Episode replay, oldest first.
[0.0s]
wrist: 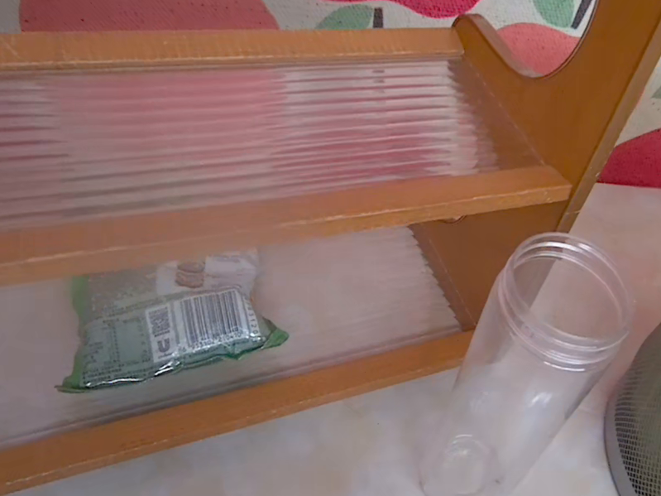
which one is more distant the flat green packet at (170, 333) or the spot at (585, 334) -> The flat green packet at (170, 333).
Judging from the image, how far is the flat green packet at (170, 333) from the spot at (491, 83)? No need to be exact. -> ~0.23 m.
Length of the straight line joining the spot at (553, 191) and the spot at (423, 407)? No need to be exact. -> ~0.16 m.
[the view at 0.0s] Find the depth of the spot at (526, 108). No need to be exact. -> ~0.29 m.
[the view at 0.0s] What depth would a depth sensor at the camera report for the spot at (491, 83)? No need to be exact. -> ~0.32 m.
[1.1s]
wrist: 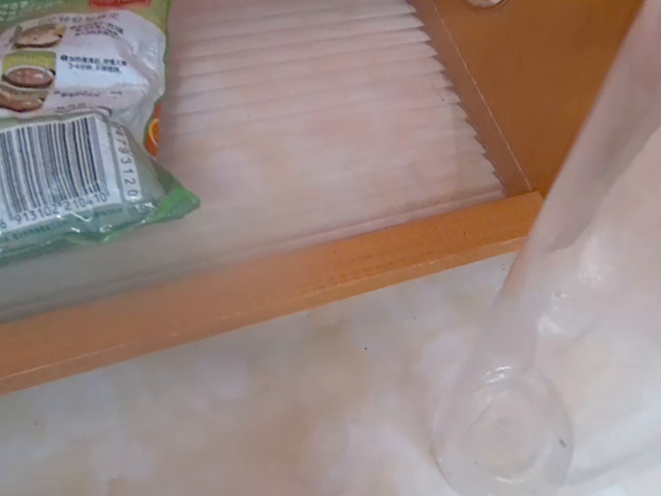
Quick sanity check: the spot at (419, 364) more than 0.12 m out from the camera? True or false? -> True.
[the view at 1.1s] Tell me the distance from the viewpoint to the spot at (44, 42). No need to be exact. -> ~0.23 m.
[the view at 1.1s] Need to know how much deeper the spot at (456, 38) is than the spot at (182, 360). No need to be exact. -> ~0.06 m.
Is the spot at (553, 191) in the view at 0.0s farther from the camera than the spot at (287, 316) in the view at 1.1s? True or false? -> True.
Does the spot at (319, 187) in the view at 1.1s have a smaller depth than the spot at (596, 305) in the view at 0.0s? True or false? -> False.
